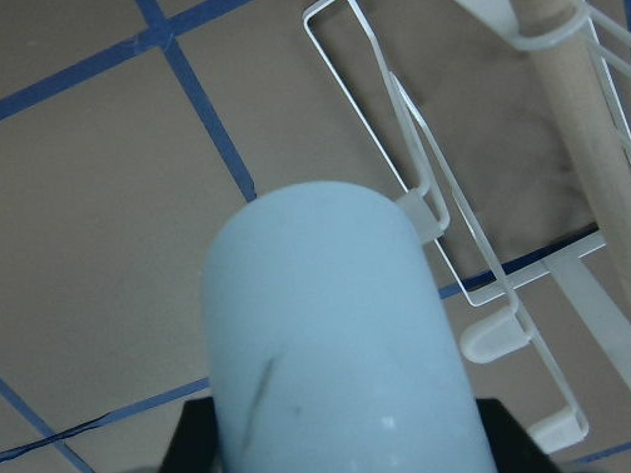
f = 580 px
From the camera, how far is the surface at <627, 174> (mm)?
Maybe 169 mm.
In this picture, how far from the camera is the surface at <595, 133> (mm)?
Maybe 159 mm.
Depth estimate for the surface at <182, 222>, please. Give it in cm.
It's roughly 36.8 cm from the lens.
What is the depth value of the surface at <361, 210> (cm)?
14.7 cm from the camera.
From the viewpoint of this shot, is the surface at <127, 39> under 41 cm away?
yes
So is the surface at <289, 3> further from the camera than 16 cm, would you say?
yes
